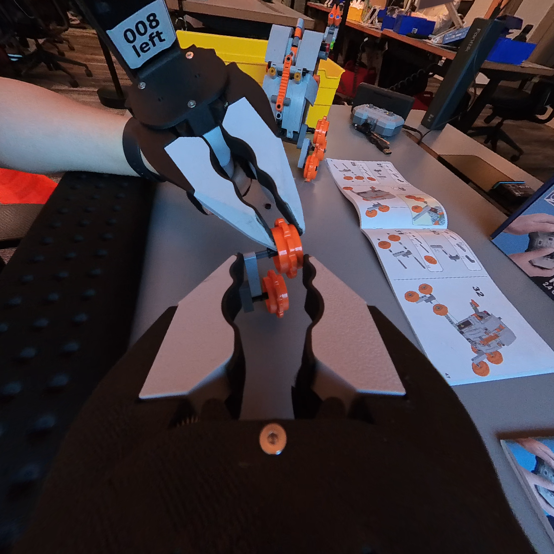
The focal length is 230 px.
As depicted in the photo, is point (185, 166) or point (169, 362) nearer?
point (169, 362)

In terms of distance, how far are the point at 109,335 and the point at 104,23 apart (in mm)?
186

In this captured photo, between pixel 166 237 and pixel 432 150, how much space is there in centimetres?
54.7

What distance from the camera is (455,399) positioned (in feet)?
0.201

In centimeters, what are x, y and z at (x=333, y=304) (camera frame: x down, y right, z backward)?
(1.1, 2.3, -9.4)

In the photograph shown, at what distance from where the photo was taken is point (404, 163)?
0.431 metres

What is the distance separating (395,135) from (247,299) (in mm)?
556

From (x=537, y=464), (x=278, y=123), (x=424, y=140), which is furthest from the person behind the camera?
(x=424, y=140)

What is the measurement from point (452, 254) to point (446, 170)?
252 millimetres

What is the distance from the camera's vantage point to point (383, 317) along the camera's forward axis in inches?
3.44

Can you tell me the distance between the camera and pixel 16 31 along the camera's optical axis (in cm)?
201.7

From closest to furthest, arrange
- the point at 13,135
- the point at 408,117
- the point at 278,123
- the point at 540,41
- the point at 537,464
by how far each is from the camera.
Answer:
the point at 537,464 < the point at 13,135 < the point at 278,123 < the point at 408,117 < the point at 540,41

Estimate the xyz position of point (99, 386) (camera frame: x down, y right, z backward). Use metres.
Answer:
(0.031, -0.050, -0.065)

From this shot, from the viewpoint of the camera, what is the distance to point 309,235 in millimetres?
277

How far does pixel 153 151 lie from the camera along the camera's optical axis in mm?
156

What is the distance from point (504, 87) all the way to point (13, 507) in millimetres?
3593

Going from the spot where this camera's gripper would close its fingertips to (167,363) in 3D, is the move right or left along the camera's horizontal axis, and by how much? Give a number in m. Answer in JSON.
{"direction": "left", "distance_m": 0.032}

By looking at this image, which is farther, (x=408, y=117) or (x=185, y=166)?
(x=408, y=117)

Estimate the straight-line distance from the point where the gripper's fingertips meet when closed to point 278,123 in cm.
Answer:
25.8

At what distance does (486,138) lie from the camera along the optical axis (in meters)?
2.525

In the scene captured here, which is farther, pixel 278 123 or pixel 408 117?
pixel 408 117

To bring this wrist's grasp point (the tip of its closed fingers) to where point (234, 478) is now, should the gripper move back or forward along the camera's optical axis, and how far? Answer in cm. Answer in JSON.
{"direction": "back", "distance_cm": 10.9}

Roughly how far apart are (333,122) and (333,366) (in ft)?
1.965

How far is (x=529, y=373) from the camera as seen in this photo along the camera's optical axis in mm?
196

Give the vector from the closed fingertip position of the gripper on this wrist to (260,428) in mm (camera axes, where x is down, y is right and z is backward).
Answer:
(47, -2, 101)

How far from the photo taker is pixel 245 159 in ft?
0.582

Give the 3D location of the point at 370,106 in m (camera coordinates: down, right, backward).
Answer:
(-0.367, 0.201, -0.502)
